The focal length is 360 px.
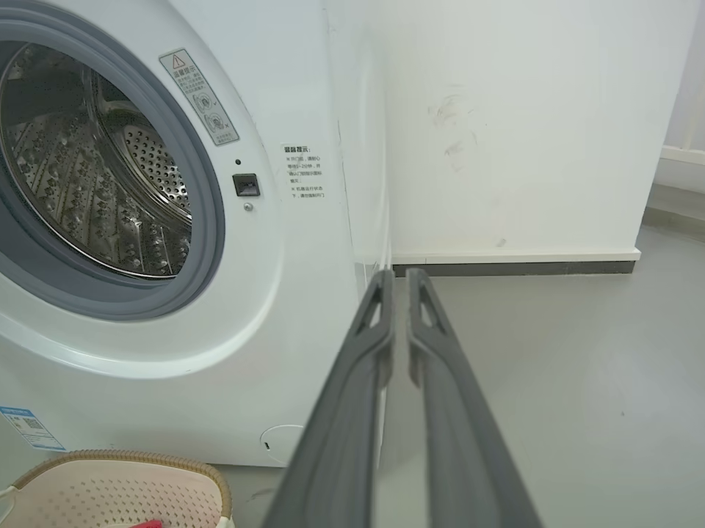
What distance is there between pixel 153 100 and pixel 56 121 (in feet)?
1.51

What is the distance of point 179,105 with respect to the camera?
13.51 inches

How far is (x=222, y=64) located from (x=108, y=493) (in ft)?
1.95

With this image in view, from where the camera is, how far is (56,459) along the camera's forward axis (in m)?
0.51

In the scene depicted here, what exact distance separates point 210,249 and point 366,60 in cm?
31.1

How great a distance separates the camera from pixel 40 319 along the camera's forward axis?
0.52 m

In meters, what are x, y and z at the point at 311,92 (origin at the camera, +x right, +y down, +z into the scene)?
(-0.033, -0.139, 0.298)

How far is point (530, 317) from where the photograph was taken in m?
0.85

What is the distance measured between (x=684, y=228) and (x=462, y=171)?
89.9 cm

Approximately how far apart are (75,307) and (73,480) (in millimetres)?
247

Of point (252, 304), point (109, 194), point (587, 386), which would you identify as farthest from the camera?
point (109, 194)

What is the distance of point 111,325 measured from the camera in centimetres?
50.5

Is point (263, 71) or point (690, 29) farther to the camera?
point (690, 29)

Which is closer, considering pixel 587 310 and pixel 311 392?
pixel 311 392

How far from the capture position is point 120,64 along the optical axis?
12.94 inches

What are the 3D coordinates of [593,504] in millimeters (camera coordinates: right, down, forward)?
(349, 353, 484)

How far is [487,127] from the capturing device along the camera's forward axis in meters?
0.84

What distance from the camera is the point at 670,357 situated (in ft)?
2.25

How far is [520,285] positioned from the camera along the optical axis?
0.97 m

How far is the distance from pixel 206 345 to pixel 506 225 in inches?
31.07

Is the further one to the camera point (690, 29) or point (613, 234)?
point (613, 234)

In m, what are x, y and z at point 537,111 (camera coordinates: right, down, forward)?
(0.435, -0.361, 0.805)

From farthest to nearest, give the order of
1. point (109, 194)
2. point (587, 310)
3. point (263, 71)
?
point (587, 310)
point (109, 194)
point (263, 71)
